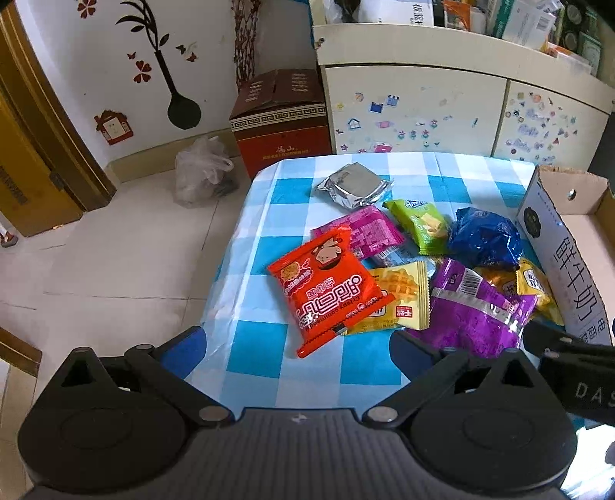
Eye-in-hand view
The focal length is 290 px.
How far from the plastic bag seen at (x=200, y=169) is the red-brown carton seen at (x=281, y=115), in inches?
11.7
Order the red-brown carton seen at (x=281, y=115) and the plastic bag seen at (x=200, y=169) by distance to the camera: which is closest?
red-brown carton
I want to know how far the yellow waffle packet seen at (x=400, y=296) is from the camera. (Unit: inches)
9.5
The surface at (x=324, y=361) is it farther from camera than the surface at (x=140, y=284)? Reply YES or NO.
NO
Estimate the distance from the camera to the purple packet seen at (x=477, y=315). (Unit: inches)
7.8
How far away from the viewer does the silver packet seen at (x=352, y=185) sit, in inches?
13.0
